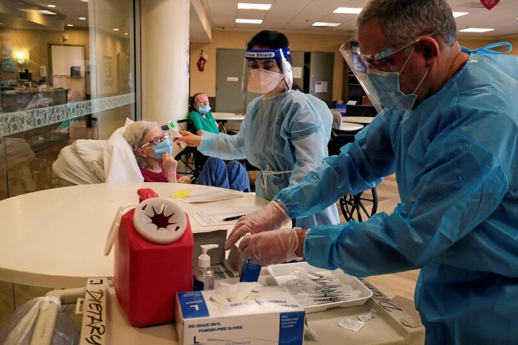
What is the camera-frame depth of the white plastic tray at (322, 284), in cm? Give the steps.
Opposite edges: (266, 270), (372, 292)
Real size across the line of sight ~ 27.7 cm
Size in pixels = sqrt((372 - 266)**2 + (292 - 270)**2) = 108 px
Focal length ~ 430 px
Depth = focal length * real size / size in pixels = 430 * 27.7 / 108 = 110.3 cm
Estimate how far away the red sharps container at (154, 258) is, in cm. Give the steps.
Opposite edges: (150, 188), (147, 326)
Real size across the line of sight ~ 26.5 cm
Size in pixels = sqrt((150 - 147)**2 + (326 - 188)**2) = 138 px
Depth = focal length * real size / size in pixels = 430 * 26.5 / 138 = 82.6 cm
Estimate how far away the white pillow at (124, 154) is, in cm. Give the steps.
Opposite edges: (126, 118), (131, 182)
Real size across the line of sight ~ 34.3 cm
Size in pixels = sqrt((131 - 126)**2 + (182 - 118)**2) = 64 px
Depth = focal length * real size / size in pixels = 430 * 34.3 / 64 = 230.5 cm
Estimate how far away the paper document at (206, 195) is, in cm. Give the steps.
Opposite edges: (170, 197), (242, 193)
Real size across the line of sight ~ 32.0 cm
Size in pixels = sqrt((242 - 170)**2 + (197 - 193)**2) = 72 px
Depth = focal length * real size / size in pixels = 430 * 32.0 / 72 = 191.1 cm
